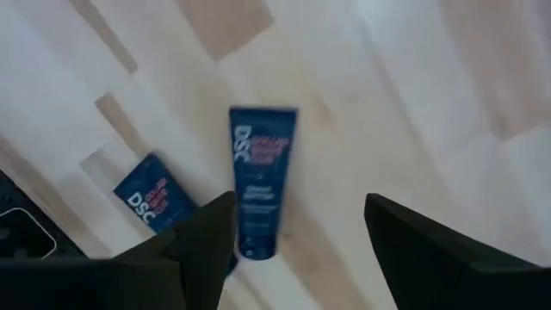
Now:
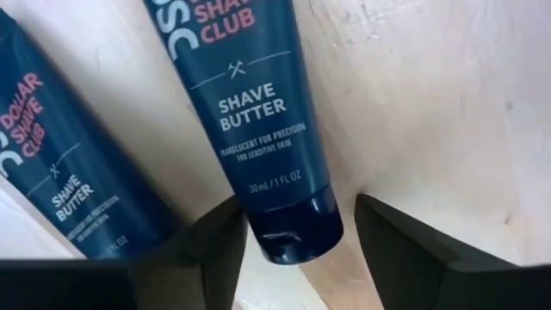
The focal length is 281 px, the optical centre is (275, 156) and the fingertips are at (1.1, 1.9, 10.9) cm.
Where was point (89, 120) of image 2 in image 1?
[181, 192]
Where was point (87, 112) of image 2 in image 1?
[181, 189]
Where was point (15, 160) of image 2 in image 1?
[152, 215]
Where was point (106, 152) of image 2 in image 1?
[188, 206]
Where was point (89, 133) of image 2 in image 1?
[185, 202]
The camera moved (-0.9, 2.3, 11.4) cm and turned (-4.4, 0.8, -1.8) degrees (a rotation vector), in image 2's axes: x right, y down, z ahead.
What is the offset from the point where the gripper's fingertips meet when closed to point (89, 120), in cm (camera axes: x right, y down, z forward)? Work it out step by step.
Match in image 1: (181, 192)
Lens distortion: small
Corrected for the turn = (181, 192) rotated by (4.4, -0.8, 1.8) degrees = (176, 167)
Shift in x = 176 − 89 = 87 px
Pixels from centre = 176 − 275 = -99 px
Depth = (focal length × move right − pixels from centre × move ahead) / shift = (281 × (-0.9) − (-99) × 11.4) / 87 = (-252.9 − (-1128.6)) / 87 = 875.7 / 87 = 10.1 cm
Right of the camera = (x − centre x) × depth / focal length = (89 − 275) × 10.1 / 281 = -6.7 cm
Down from the camera = (y − centre y) × depth / focal length = (120 − 156) × 10.1 / 281 = -1.3 cm
Offset = (right, down, depth) − fingertips = (-6.7, -1.3, 10.1) − (1.1, 1.9, 10.9) = (-7.8, -3.2, -0.8) cm
Is that point where the fingertips would close? no
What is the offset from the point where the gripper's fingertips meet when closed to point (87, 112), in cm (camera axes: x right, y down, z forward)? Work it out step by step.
Match in image 1: (181, 189)
Lens distortion: small
Corrected for the turn = (181, 189) rotated by (4.4, -0.8, 1.8) degrees = (177, 164)
Shift in x = 177 − 87 = 90 px
Pixels from centre = 177 − 275 = -98 px
Depth = (focal length × move right − pixels from centre × move ahead) / shift = (281 × (-0.9) − (-98) × 11.4) / 90 = (-252.9 − (-1117.2)) / 90 = 864.3 / 90 = 9.6 cm
Right of the camera = (x − centre x) × depth / focal length = (87 − 275) × 9.6 / 281 = -6.4 cm
Down from the camera = (y − centre y) × depth / focal length = (112 − 156) × 9.6 / 281 = -1.5 cm
Offset = (right, down, depth) − fingertips = (-6.4, -1.5, 9.6) − (1.1, 1.9, 10.9) = (-7.5, -3.4, -1.3) cm
Is that point where the fingertips would close? no
